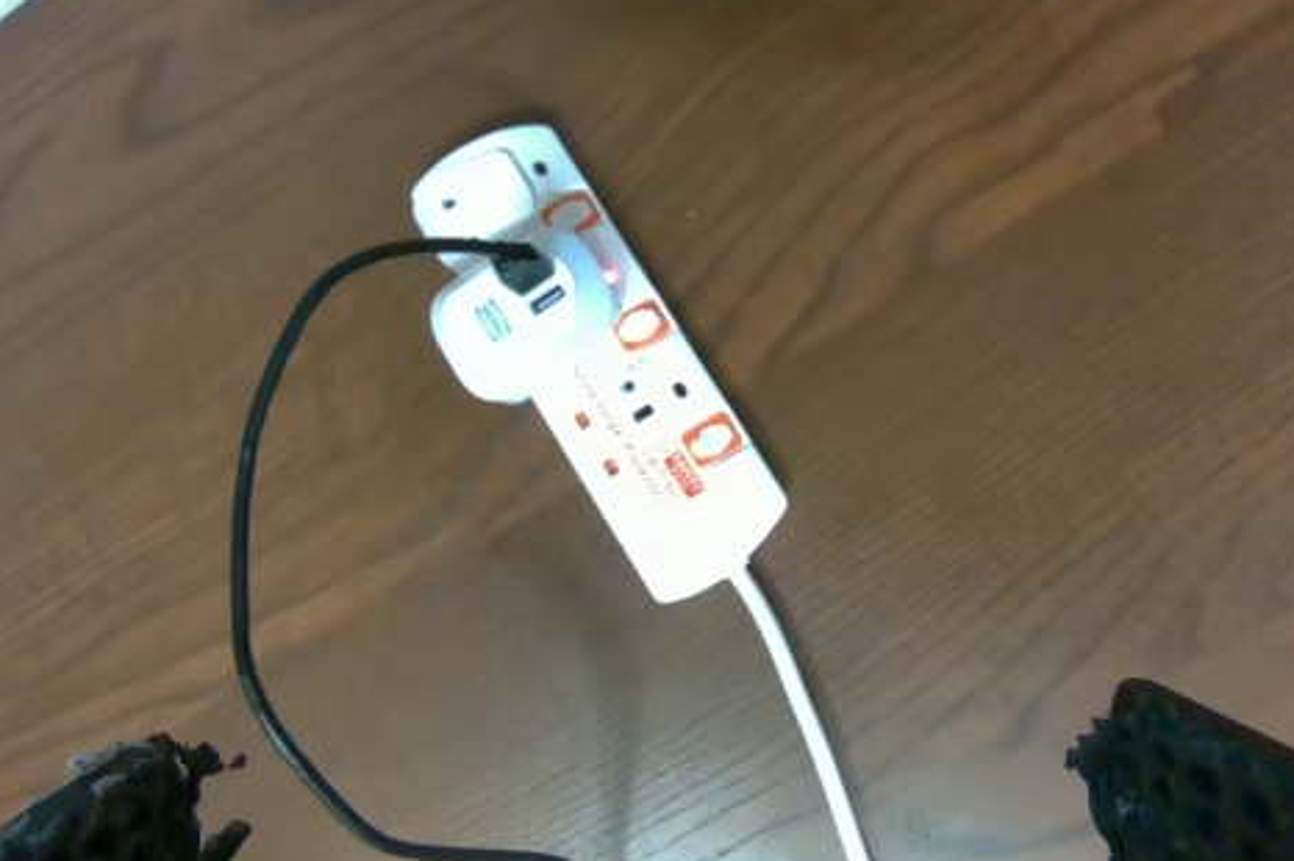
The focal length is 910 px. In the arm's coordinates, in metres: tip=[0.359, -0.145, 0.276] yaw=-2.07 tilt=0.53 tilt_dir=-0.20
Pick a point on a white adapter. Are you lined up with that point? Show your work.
White adapter: at (584, 351)
Spot straight below the gripper: (731, 596)
Offset right in the picture ~ -0.054 m
Offset up in the picture ~ 0.096 m
Picture right, in the arm's axes = (cos(yaw), sin(yaw)) = (cos(-2.07), sin(-2.07)) = (-0.479, -0.878)
Picture up, in the arm's axes = (-sin(yaw), cos(yaw)) = (0.878, -0.479)
Move = offset right * picture right + offset up * picture up = -0.054 * (-0.479, -0.878) + 0.096 * (0.878, -0.479) = (0.110, 0.001) m
Target = tip + move = (0.359, -0.145) + (0.110, 0.001) = (0.469, -0.144) m
Distance to move = sqrt(0.110**2 + 0.001**2) = 0.110 m
Lined up (within 0.02 m)? 0.110 >= 0.02, so no
